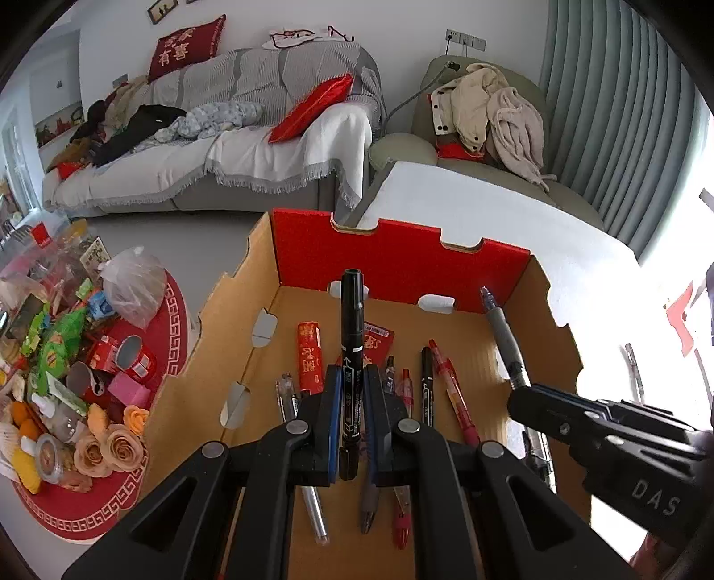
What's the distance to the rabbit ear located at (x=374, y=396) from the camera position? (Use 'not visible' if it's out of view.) not visible
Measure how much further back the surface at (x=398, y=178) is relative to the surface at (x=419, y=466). 43 centimeters
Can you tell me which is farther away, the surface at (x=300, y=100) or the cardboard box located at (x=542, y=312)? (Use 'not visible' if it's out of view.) the surface at (x=300, y=100)
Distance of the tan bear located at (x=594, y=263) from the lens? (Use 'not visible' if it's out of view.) not visible
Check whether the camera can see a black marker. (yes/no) yes
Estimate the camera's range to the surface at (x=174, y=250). 107 centimeters
